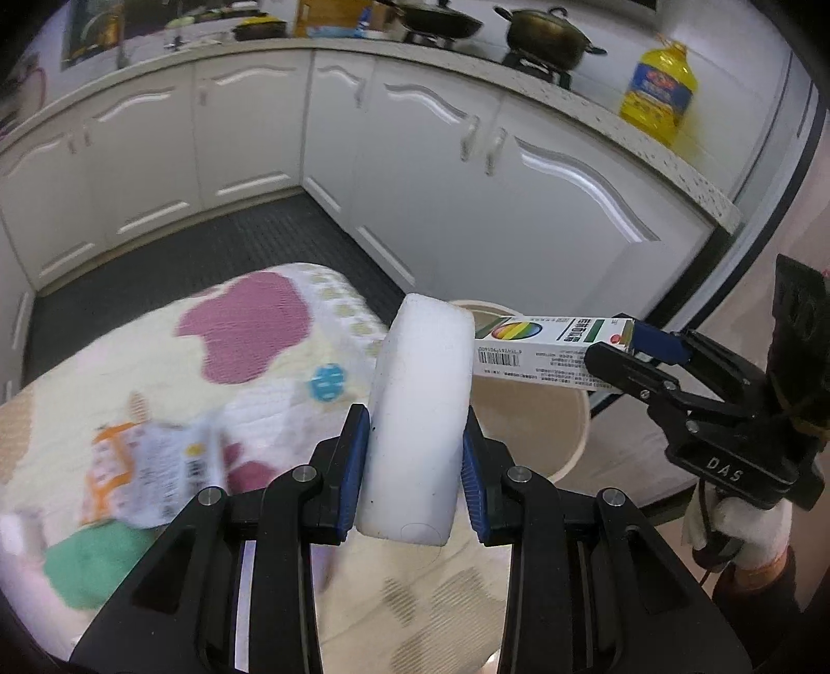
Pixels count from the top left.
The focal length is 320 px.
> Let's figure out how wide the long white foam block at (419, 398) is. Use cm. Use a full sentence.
Measured across, the long white foam block at (419, 398) comes to 3.2 cm.
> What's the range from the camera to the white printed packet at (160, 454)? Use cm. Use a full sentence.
From the viewpoint of this photo, the white printed packet at (160, 454) is 15.1 cm away.
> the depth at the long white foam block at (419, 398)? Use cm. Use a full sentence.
The scene depth at the long white foam block at (419, 398) is 10.2 cm.
